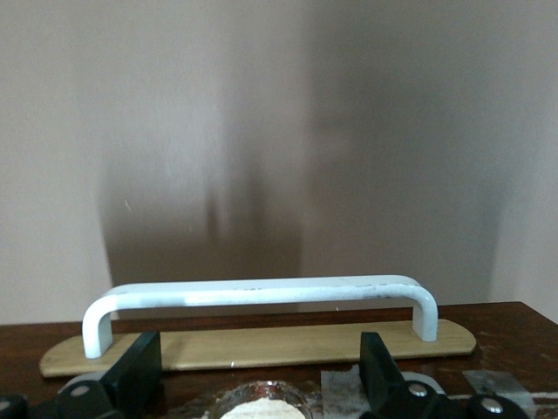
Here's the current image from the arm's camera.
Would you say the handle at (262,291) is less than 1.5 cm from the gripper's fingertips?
No
